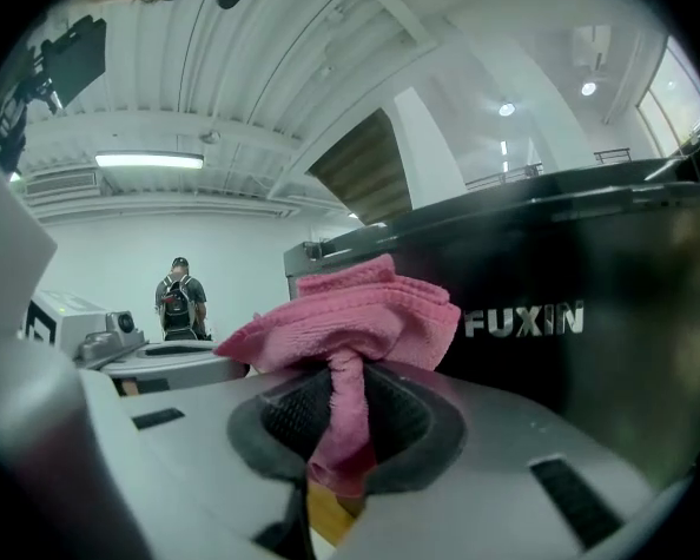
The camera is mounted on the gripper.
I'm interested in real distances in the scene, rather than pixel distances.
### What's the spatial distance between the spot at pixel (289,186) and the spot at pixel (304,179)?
around 0.40 meters

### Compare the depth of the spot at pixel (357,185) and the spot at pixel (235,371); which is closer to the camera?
the spot at pixel (235,371)

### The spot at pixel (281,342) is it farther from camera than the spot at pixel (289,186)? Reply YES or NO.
NO

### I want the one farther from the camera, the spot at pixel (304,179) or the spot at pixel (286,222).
the spot at pixel (286,222)

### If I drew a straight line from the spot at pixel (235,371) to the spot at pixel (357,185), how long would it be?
around 2.68 meters

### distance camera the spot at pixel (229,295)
around 2.63 meters

